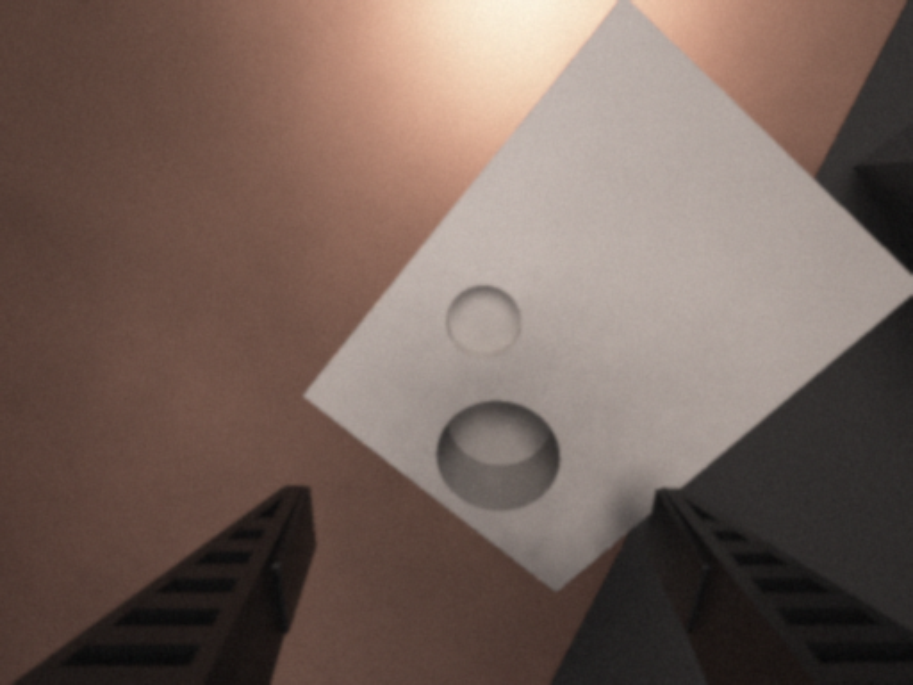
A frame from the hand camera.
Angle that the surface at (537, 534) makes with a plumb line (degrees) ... 90
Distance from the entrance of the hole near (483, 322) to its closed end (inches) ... 0.2
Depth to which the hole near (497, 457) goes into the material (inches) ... 1.0
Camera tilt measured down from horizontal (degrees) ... 72
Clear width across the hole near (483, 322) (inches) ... 0.8
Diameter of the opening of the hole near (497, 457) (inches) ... 1.4
